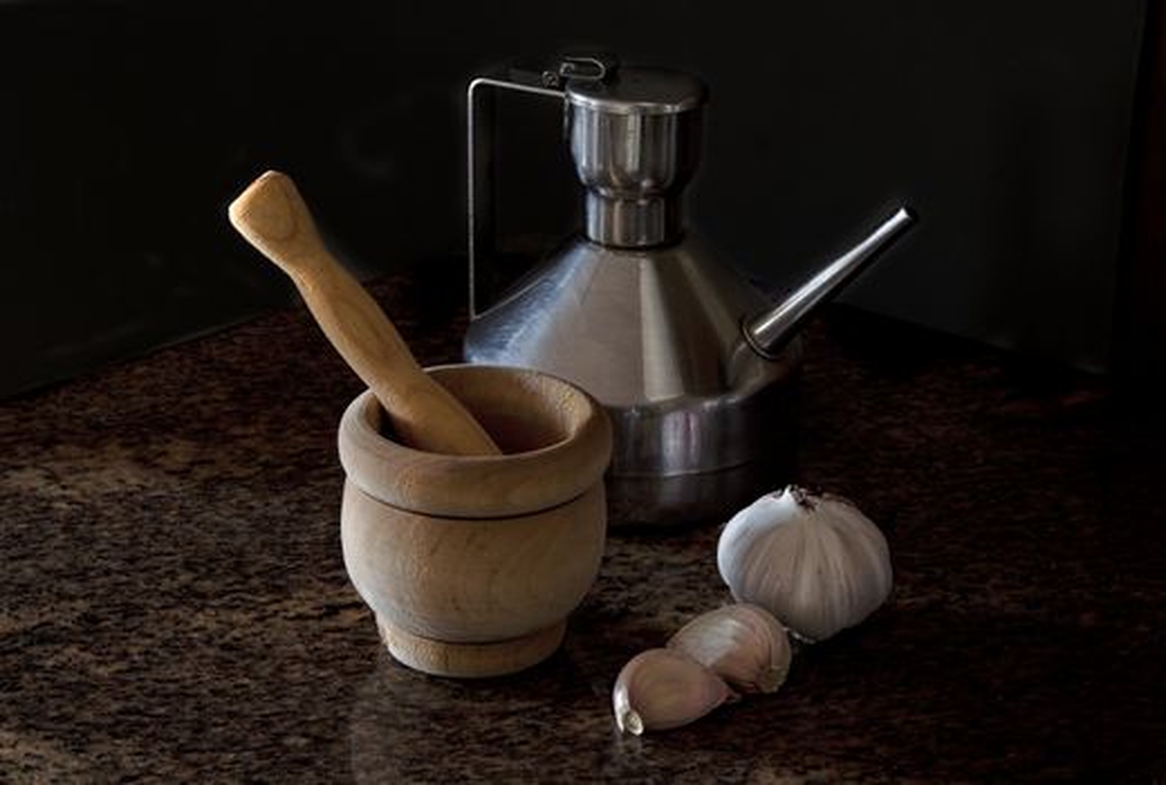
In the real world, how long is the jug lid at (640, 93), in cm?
Probably 5.3 centimeters.
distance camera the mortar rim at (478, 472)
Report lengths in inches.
The mortar rim at (478, 472) sits about 40.9 inches away.
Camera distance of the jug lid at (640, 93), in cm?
Roughly 118.7 centimeters from the viewpoint.
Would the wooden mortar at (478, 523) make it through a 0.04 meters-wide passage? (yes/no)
no
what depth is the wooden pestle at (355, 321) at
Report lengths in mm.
Its depth is about 1089 millimeters.
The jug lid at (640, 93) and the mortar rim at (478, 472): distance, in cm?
I'd say 21.3 centimeters.
